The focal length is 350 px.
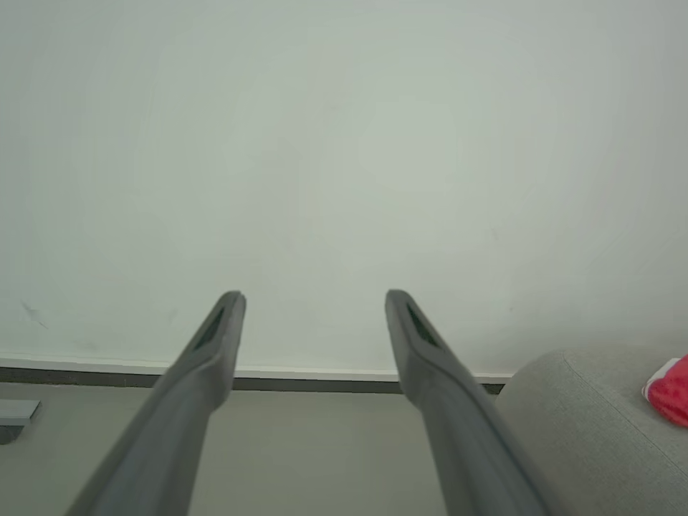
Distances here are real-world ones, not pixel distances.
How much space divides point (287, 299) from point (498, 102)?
52.4cm

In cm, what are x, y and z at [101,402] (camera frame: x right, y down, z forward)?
(-50.0, 29.9, 64.9)

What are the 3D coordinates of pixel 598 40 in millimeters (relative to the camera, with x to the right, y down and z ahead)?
(433, -371, 630)

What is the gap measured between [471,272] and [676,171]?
475mm

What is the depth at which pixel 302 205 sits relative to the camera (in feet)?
2.064

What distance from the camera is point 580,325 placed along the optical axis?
0.928m

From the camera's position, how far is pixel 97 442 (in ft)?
1.873

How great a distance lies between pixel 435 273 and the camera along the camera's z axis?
0.758 m

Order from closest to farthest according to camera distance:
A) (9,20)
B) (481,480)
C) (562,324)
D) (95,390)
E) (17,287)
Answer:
(481,480)
(9,20)
(17,287)
(95,390)
(562,324)

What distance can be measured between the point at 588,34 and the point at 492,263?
16.94 inches

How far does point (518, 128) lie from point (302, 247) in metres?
0.447

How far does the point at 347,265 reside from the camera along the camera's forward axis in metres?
0.702

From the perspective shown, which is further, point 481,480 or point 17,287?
point 17,287

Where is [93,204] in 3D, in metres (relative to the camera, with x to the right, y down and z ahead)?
(-0.419, -0.091, 0.541)

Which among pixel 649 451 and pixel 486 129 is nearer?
pixel 649 451

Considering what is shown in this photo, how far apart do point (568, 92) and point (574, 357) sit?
46.1 centimetres

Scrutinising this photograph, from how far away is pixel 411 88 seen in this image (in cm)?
59.3

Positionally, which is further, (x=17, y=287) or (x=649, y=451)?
(x=17, y=287)

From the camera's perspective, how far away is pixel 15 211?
1.688 feet

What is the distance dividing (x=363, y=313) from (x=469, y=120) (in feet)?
1.373

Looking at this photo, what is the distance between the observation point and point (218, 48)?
0.504 metres

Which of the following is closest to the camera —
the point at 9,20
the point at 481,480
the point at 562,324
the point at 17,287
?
the point at 481,480

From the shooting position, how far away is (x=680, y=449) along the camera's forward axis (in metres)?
0.430
